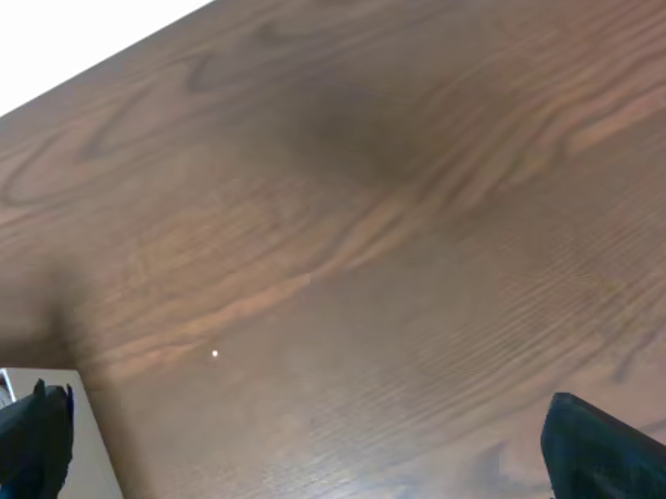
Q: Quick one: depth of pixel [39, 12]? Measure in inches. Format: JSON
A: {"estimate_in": 18.1}
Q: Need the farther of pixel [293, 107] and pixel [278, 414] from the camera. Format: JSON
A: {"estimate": "pixel [293, 107]"}
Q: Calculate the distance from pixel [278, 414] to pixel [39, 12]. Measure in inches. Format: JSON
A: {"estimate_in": 17.9}
